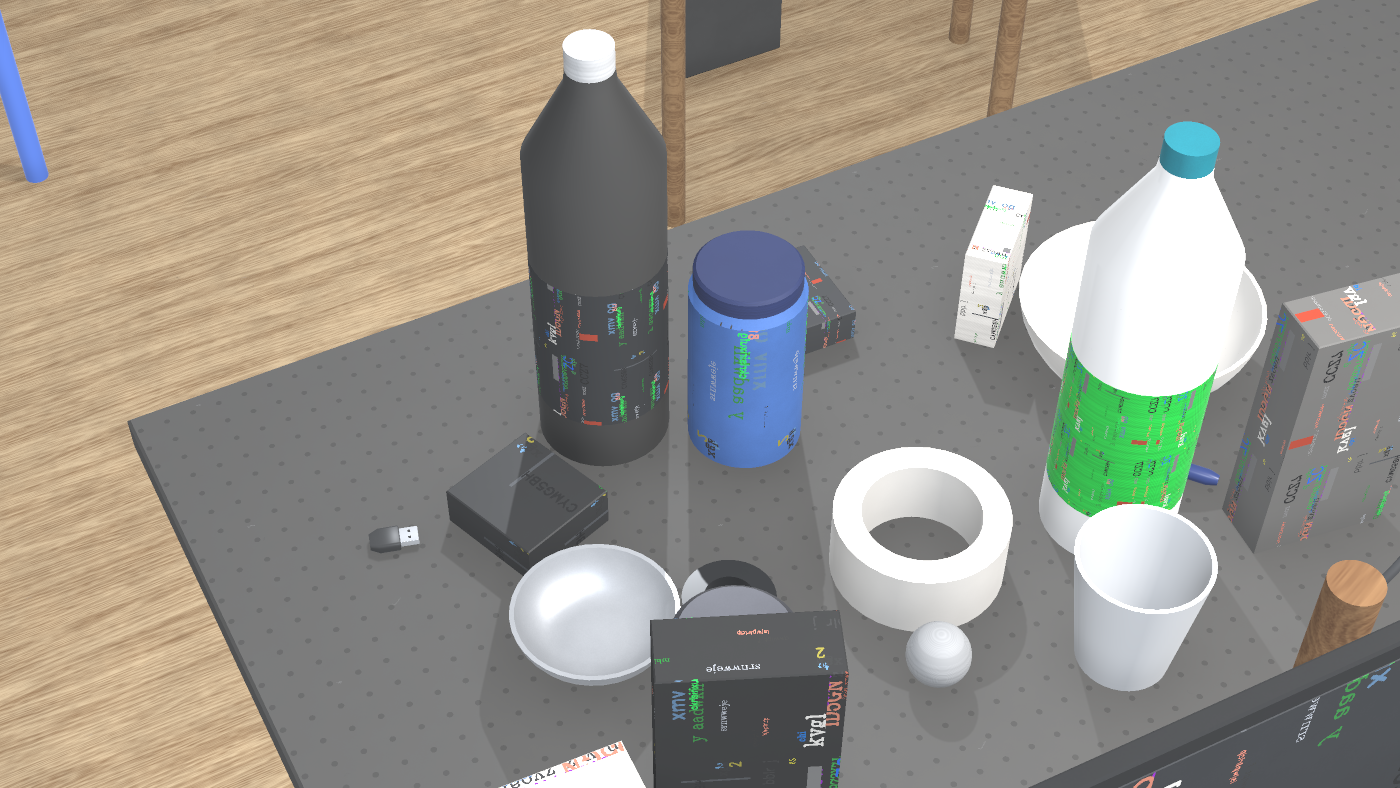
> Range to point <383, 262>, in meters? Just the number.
2.41
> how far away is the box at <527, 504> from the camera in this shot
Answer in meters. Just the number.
1.28
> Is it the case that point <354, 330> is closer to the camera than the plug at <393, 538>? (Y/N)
N
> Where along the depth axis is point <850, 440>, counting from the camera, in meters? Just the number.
1.36
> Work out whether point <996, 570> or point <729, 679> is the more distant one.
point <996, 570>
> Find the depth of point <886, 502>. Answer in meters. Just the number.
1.29
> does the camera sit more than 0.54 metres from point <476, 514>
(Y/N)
Y
